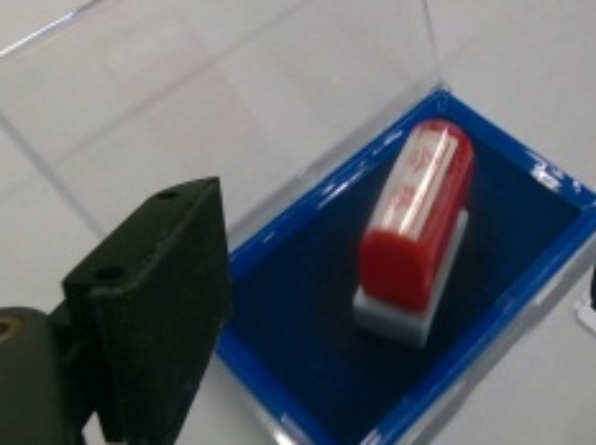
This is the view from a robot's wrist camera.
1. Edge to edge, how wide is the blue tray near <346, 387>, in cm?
roughly 8.2 cm
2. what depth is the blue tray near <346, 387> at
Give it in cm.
Its depth is about 16.8 cm.
